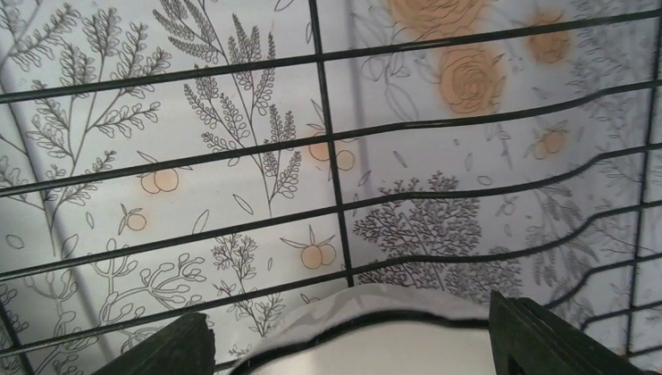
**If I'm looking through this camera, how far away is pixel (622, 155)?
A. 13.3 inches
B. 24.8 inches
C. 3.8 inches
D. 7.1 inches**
D

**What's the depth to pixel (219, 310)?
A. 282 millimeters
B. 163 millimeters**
B

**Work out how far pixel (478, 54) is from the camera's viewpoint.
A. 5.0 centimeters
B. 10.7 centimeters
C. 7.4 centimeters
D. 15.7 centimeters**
D

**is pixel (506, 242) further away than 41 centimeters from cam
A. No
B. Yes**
A

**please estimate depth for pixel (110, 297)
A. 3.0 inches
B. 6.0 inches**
B

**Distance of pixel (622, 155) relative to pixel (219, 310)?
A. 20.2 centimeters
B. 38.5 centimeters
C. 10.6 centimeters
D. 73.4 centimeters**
A

